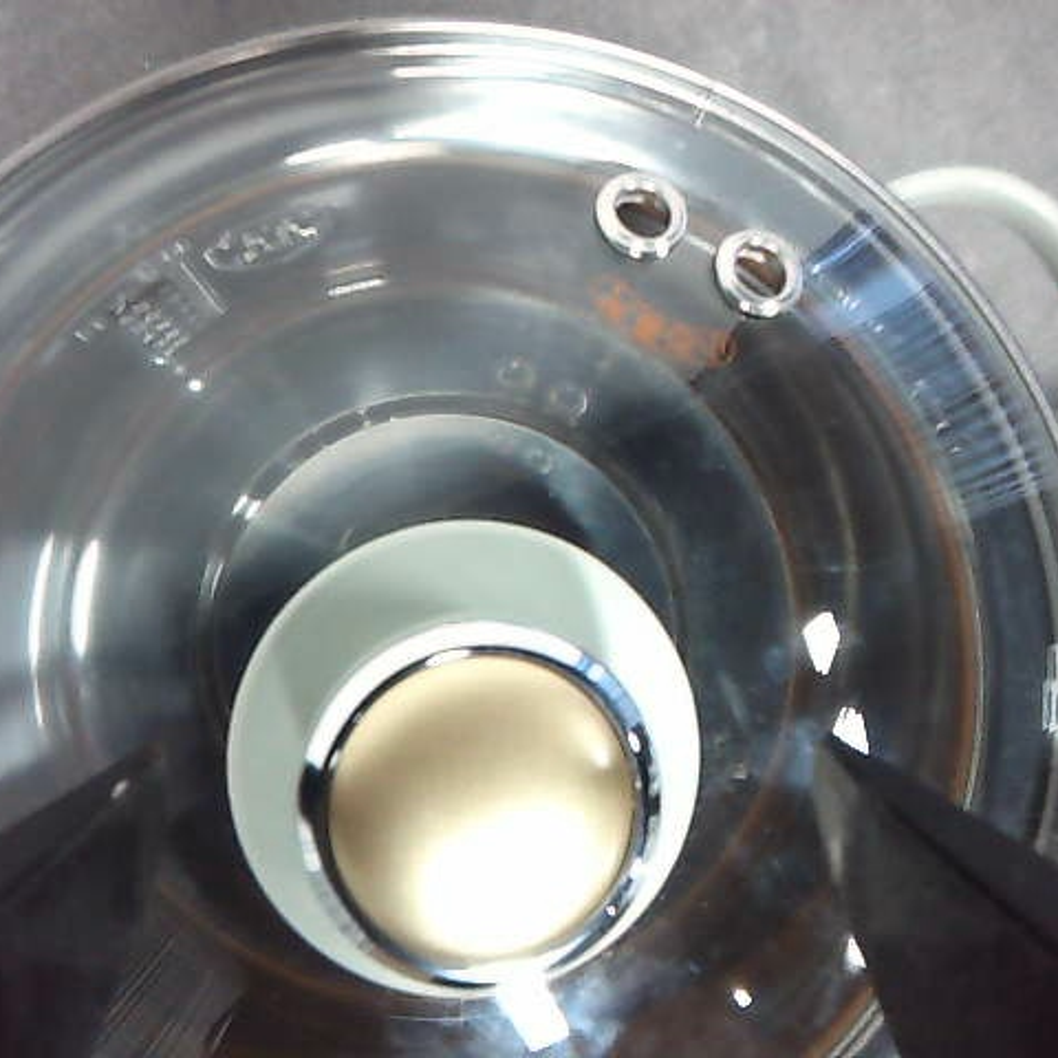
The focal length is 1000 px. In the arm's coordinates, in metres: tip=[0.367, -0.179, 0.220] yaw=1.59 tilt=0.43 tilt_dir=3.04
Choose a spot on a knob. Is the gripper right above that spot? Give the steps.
Knob: pixel (481, 805)
Spot straight below the gripper: (502, 769)
Offset right in the picture ≈ -0.002 m
Offset up in the picture ≈ -0.005 m
Picture right, in the arm's axes = (cos(yaw), sin(yaw)) = (cos(1.59), sin(1.59)) = (-0.019, 1.000)
Picture up, in the arm's axes = (-sin(yaw), cos(yaw)) = (-1.000, -0.019)
Move = offset right · picture right + offset up · picture up = -0.002 · (-0.019, 1.000) + (-0.005) · (-1.000, -0.019) = (0.005, -0.002) m
Target = tip + move = (0.367, -0.179) + (0.005, -0.002) = (0.372, -0.181) m
Length of the move = √(0.005² + (-0.002)²) = 0.005 m
Lined up (within 0.02 m)? 0.005 < 0.02, so yes
